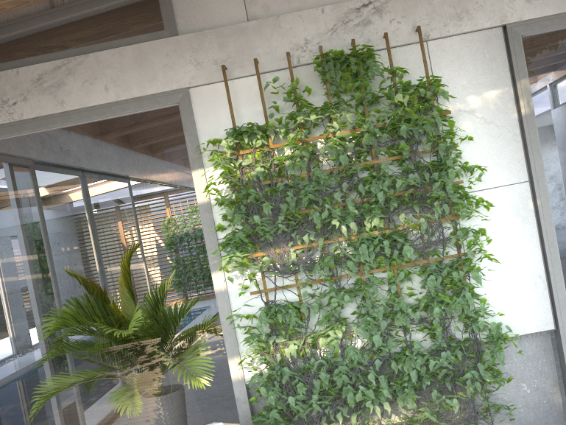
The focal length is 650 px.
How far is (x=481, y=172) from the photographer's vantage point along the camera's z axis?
3830 mm

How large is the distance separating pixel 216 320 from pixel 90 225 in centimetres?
101

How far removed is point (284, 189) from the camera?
3967 mm

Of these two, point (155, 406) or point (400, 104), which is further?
point (155, 406)

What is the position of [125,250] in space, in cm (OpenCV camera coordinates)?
(-101, 25, 420)

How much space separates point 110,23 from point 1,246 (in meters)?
1.59

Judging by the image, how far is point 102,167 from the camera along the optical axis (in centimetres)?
421

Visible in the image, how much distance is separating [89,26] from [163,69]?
566 millimetres

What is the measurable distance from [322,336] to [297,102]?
141 centimetres

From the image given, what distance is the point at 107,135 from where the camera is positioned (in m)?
4.21

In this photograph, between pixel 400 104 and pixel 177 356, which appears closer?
pixel 400 104

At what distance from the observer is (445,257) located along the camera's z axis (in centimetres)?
391

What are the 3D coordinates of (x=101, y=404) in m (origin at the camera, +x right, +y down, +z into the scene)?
(-1.17, 1.24, 4.21)

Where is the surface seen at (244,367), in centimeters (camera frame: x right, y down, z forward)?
(-24, 96, 403)

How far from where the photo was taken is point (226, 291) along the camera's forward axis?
162 inches

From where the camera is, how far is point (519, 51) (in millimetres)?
4000

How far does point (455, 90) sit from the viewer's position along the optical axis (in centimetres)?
404

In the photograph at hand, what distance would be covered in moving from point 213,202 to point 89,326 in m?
1.13

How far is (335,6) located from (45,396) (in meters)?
3.09

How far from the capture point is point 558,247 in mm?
3986
